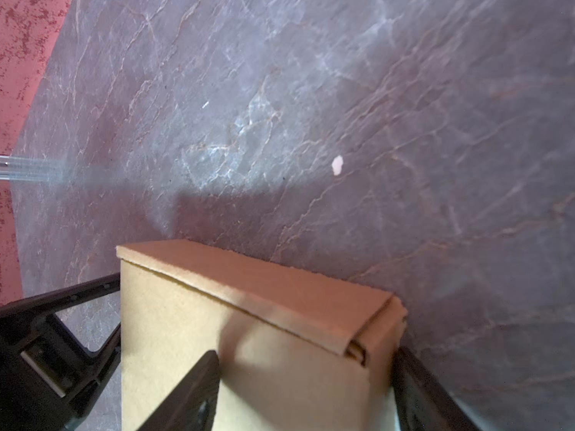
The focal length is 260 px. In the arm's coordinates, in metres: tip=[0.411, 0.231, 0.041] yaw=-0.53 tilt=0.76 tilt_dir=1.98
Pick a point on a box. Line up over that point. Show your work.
Box: at (303, 333)
Where the gripper would land: (300, 363)
Error right in the image: about 0.013 m
Error up in the image: about 0.020 m
Image right, in the arm's axes = (cos(yaw), sin(yaw)) = (cos(-0.53), sin(-0.53)) = (0.863, -0.506)
Image up, in the arm's axes = (-sin(yaw), cos(yaw)) = (0.506, 0.863)
Move = error right * image right + error up * image up = 0.013 * (0.863, -0.506) + 0.020 * (0.506, 0.863) = (0.021, 0.011) m
Goal = tip + move = (0.411, 0.231) + (0.021, 0.011) = (0.432, 0.242) m
Distance to move = sqrt(0.021^2 + 0.011^2) = 0.024 m
Lined up before the move (within 0.02 m)? 0.024 >= 0.02, so no
